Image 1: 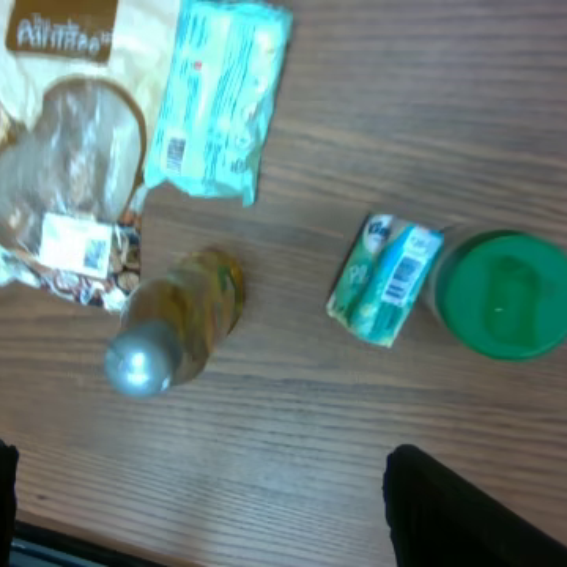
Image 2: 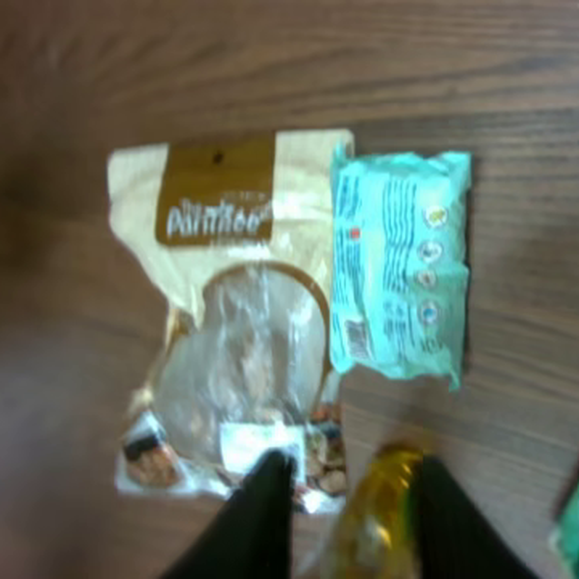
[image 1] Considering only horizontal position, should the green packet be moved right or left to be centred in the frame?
left
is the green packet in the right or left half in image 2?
right
